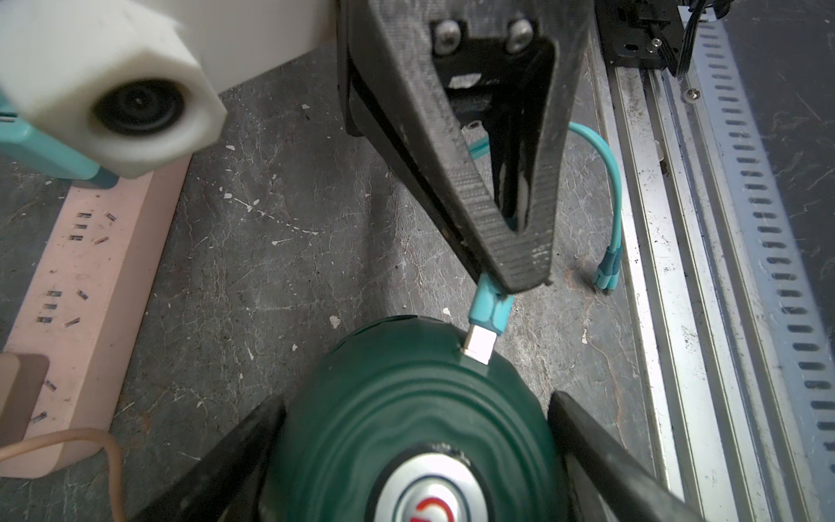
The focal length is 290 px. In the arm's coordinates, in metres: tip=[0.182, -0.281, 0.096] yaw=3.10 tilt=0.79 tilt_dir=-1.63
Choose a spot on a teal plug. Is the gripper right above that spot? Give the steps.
Teal plug: pixel (491, 312)
Where the gripper would land: (416, 414)
Offset right in the picture ~ 0.019 m
Offset up in the picture ~ 0.027 m
Picture right, in the arm's axes = (cos(yaw), sin(yaw)) = (cos(3.10), sin(3.10)) = (-0.999, 0.042)
Picture up, in the arm's axes = (-sin(yaw), cos(yaw)) = (-0.042, -0.999)
Move = offset right * picture right + offset up * picture up = 0.019 * (-0.999, 0.042) + 0.027 * (-0.042, -0.999) = (-0.020, -0.026) m
Target = tip + move = (0.182, -0.281) + (-0.020, -0.026) = (0.162, -0.307) m
Length of the move = sqrt((-0.020)**2 + (-0.026)**2) = 0.033 m
Lined up (within 0.02 m)? 0.033 >= 0.02, so no
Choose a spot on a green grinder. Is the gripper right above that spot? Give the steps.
Green grinder: pixel (362, 429)
Where the gripper would land: (416, 414)
Offset right in the picture ~ -0.013 m
Offset up in the picture ~ 0.002 m
Picture right, in the arm's axes = (cos(yaw), sin(yaw)) = (cos(3.10), sin(3.10)) = (-0.999, 0.042)
Picture up, in the arm's axes = (-sin(yaw), cos(yaw)) = (-0.042, -0.999)
Move = offset right * picture right + offset up * picture up = -0.013 * (-0.999, 0.042) + 0.002 * (-0.042, -0.999) = (0.013, -0.003) m
Target = tip + move = (0.182, -0.281) + (0.013, -0.003) = (0.195, -0.284) m
Length of the move = sqrt(0.013**2 + (-0.003)**2) = 0.013 m
Lined up (within 0.02 m)? 0.013 < 0.02, so yes
